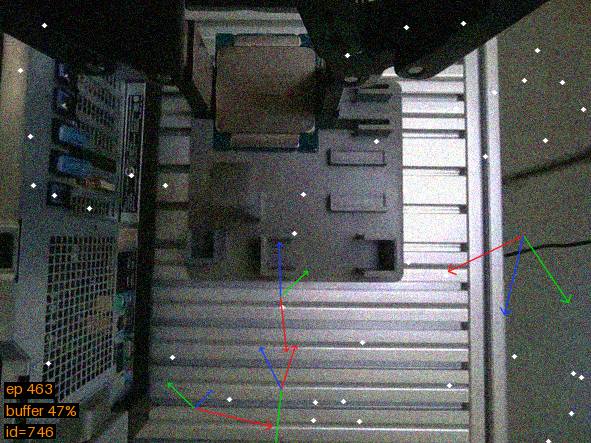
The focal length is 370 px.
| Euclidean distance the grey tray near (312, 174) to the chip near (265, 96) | 8.6 inches |
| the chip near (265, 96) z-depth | 6.1 inches |
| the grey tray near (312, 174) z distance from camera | 14.6 inches |
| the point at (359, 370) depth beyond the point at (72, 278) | 4.3 inches |
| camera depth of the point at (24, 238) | 8.1 inches |
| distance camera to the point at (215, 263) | 14.5 inches |
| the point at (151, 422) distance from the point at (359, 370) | 8.4 inches |
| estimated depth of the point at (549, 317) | 46.7 inches |
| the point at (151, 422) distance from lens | 14.2 inches |
